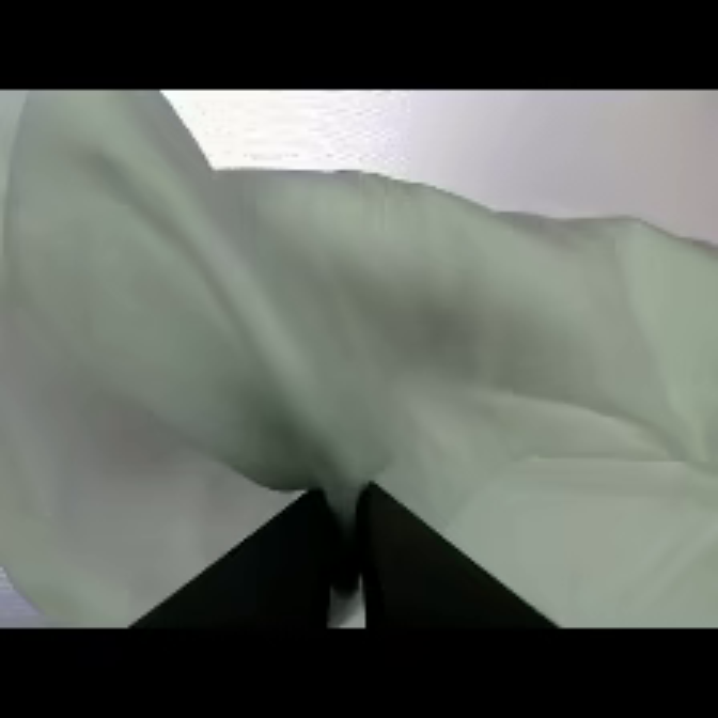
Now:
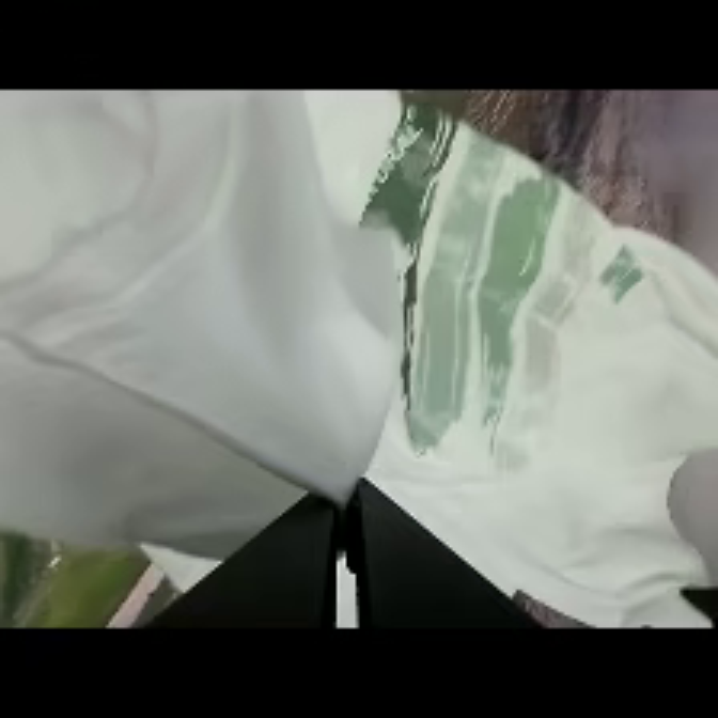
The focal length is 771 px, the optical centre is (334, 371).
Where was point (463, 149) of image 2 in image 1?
out of view
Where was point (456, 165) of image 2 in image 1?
out of view
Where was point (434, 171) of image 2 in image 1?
out of view
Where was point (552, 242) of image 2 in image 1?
out of view
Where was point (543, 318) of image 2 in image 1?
out of view
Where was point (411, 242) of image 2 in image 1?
out of view
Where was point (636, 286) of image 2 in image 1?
out of view
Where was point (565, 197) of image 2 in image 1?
out of view
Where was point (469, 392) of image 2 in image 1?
out of view
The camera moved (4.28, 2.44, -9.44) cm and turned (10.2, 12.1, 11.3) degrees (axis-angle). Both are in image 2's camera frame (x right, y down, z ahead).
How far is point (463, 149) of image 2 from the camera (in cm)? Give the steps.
In image 1: out of view, so can't triangulate
Estimated depth: about 40.8 cm
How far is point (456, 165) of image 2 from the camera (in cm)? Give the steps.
In image 1: out of view, so can't triangulate
Estimated depth: about 40.7 cm
